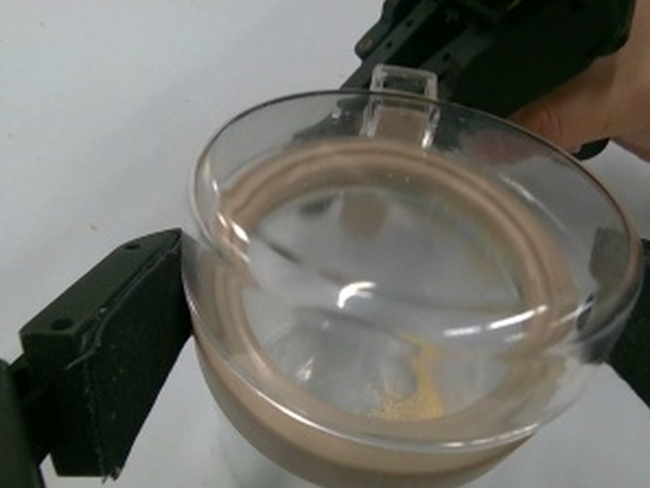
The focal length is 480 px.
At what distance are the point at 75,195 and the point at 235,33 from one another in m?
0.158

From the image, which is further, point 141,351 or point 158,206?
point 158,206

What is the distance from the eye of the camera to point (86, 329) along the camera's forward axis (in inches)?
2.63

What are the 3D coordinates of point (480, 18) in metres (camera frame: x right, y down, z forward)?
(0.047, -0.068, 0.141)

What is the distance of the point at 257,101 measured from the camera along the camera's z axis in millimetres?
271

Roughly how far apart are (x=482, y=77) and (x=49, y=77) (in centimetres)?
23.7

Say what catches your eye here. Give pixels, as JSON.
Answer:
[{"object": "jar", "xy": [401, 303]}]

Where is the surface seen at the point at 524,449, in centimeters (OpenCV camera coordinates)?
(7.3, 7.5, 16.9)

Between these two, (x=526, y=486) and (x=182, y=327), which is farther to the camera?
(x=526, y=486)

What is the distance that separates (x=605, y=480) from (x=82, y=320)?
183mm

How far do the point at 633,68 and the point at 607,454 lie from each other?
0.137 meters

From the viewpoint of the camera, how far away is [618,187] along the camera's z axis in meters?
0.262

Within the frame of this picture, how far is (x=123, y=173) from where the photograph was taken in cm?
22.8

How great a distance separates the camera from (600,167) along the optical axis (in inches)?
10.66

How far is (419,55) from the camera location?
0.168 m

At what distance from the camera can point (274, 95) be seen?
0.909ft

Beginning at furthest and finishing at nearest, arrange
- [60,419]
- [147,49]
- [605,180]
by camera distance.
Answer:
1. [147,49]
2. [605,180]
3. [60,419]

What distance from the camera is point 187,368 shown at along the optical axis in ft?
0.572
